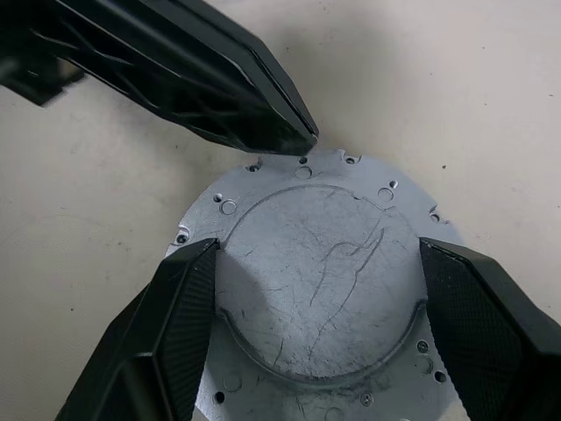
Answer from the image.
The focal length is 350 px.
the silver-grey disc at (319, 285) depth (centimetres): 9.3
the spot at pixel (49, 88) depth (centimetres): 10.2
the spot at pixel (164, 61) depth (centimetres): 7.7
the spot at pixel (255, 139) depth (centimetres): 9.4
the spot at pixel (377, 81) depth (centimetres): 16.8
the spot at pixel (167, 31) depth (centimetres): 7.6
